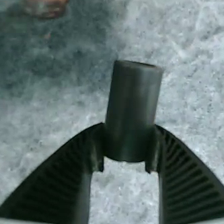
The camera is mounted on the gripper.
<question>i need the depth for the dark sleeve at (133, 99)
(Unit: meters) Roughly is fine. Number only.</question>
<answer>0.11</answer>
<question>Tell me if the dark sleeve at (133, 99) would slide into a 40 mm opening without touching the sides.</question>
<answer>yes</answer>
